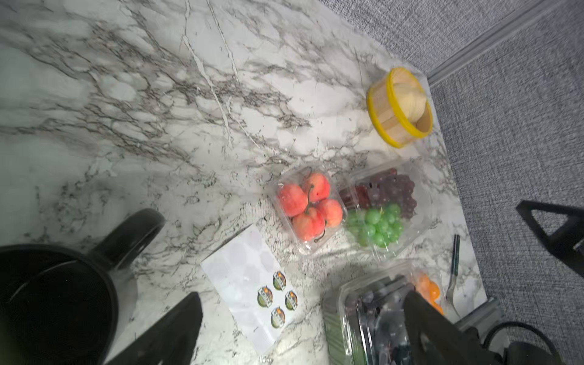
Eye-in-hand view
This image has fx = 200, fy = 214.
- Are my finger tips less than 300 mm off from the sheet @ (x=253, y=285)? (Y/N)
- Y
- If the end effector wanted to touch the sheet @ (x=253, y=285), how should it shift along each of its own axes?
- 53 mm left / 116 mm down / 101 mm forward
